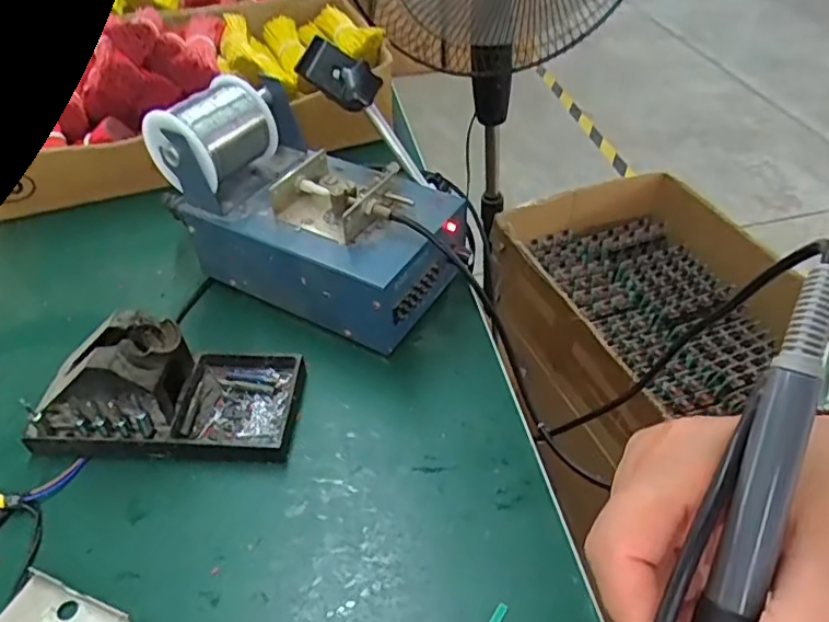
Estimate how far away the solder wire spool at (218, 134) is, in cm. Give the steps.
Edge pixels: (156, 167), (269, 107)
Actual span ≈ 9.5 cm
Span in pixels = √((269 - 156)² + (167 - 107)²) = 128 px
Focal length ≈ 630 px
Depth = focal length · actual span / span in pixels = 630 · 9.5 / 128 = 46.8 cm
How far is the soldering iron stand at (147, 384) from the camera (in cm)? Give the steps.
Edge pixels: (42, 395), (301, 402)
Actual span ≈ 16.1 cm
Span in pixels = √((301 - 42)² + (402 - 395)²) = 259 px
Depth = focal length · actual span / span in pixels = 630 · 16.1 / 259 = 39.2 cm
